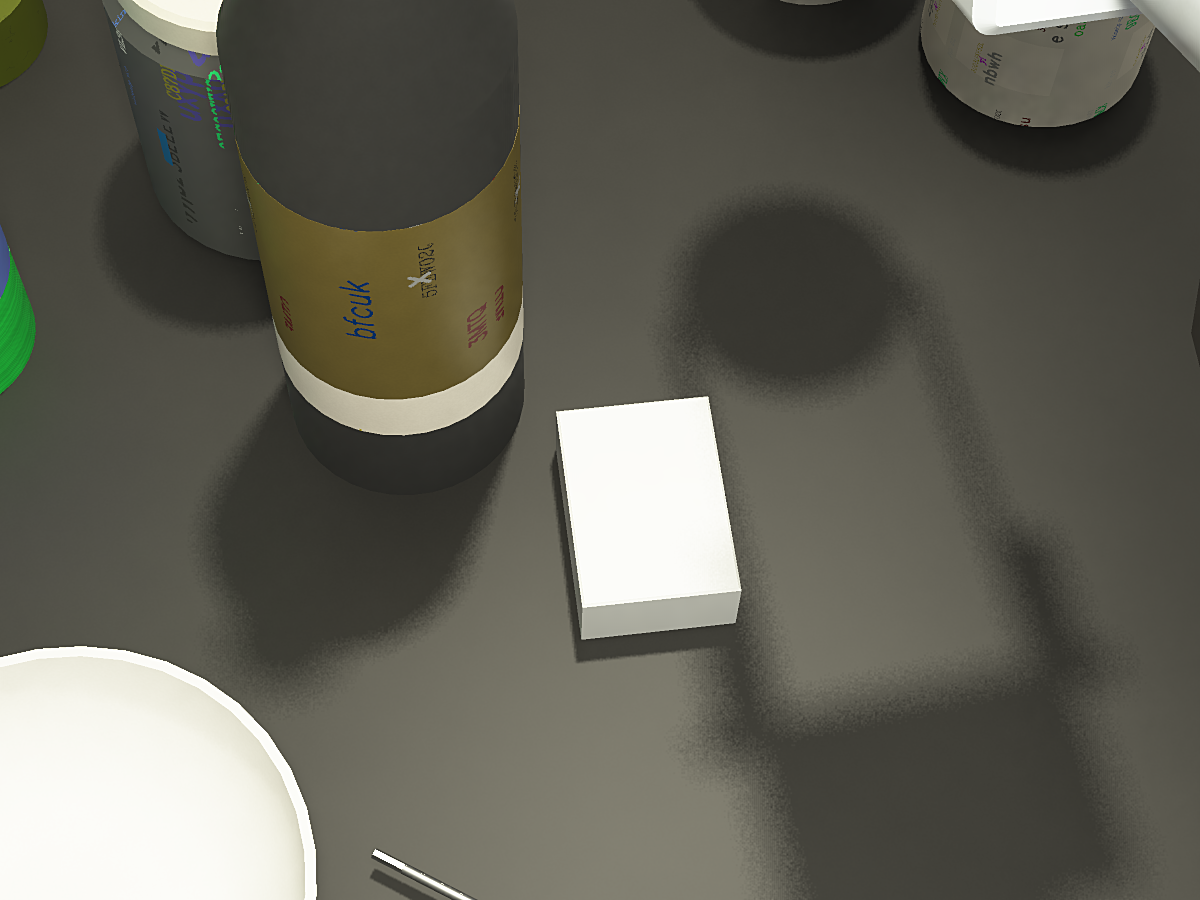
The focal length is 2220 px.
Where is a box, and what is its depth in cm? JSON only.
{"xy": [646, 518], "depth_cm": 67.5}
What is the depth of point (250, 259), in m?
0.739
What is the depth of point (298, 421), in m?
0.705
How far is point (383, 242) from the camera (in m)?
0.578
